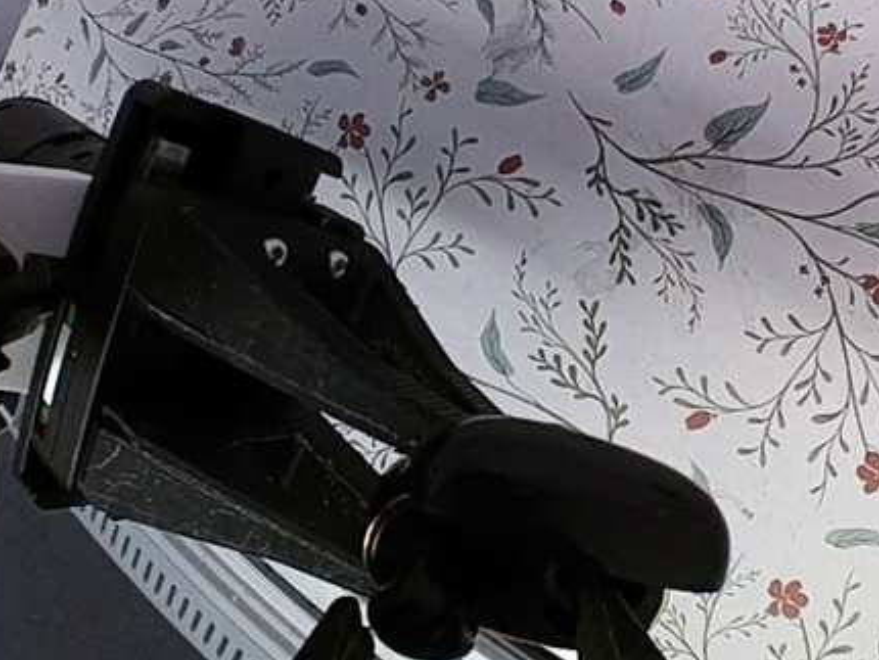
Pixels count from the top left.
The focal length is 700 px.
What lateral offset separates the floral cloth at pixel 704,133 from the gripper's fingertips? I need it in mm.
97 to the right

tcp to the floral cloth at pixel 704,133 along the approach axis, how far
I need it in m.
0.203

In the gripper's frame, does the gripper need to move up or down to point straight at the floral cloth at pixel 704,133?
up

